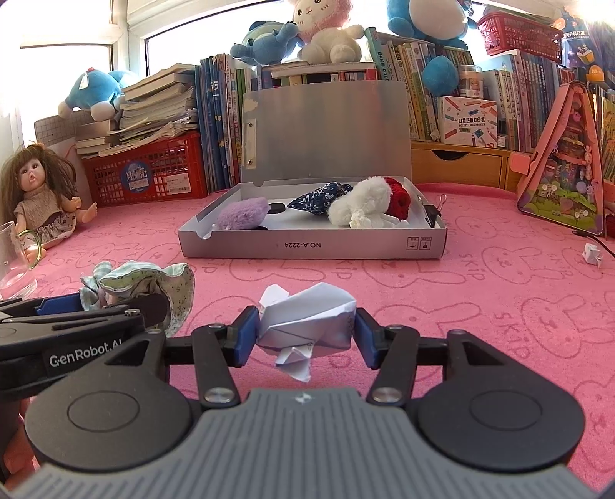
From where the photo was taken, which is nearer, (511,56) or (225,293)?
(225,293)

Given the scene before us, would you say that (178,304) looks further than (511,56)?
No

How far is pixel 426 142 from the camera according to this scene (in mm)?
503

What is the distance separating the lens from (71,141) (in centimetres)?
53.6

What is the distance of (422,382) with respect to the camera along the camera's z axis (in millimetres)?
154

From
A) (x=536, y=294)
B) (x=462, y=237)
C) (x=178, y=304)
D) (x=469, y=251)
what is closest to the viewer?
(x=178, y=304)

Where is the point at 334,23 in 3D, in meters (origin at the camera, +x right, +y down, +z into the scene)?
(0.066, -0.478, 0.483)

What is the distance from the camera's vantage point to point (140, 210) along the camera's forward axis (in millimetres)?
551

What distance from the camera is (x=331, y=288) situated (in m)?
0.136

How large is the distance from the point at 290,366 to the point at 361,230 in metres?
0.184

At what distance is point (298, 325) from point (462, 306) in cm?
16.5

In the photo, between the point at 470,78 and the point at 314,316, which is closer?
the point at 314,316

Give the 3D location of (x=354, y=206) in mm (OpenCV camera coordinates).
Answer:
(59, -44, 332)

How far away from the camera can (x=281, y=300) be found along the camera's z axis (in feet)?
0.439

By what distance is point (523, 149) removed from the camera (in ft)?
1.470

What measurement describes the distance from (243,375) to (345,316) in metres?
0.093

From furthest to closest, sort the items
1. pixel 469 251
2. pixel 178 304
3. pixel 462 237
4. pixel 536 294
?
pixel 462 237, pixel 469 251, pixel 536 294, pixel 178 304

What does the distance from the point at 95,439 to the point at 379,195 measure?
0.331 m

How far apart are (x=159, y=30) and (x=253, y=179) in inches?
26.26

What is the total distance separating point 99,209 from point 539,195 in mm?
969

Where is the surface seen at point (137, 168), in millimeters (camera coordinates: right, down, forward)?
(-390, -177, 575)

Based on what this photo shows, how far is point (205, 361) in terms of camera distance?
7.2cm

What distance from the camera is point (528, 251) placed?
27.9 centimetres
